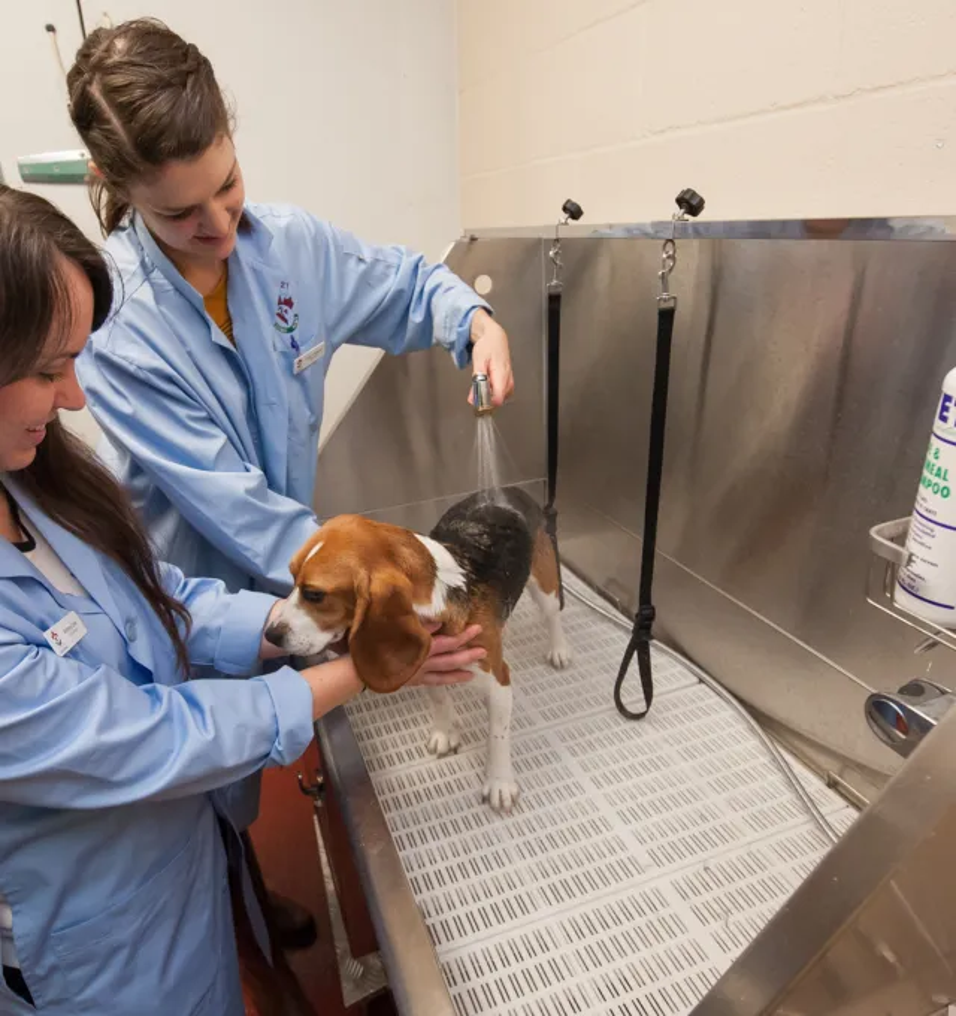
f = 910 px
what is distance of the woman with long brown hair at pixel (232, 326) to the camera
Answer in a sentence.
The woman with long brown hair at pixel (232, 326) is at a depth of 1.36 m.

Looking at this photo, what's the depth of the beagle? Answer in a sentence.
The image puts the beagle at a depth of 1.28 m.

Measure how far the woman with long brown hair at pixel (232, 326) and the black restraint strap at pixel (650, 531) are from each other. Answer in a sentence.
The woman with long brown hair at pixel (232, 326) and the black restraint strap at pixel (650, 531) sit about 0.70 m from each other.

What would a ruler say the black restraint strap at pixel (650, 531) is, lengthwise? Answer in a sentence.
The estimate for the length of the black restraint strap at pixel (650, 531) is 0.62 m.

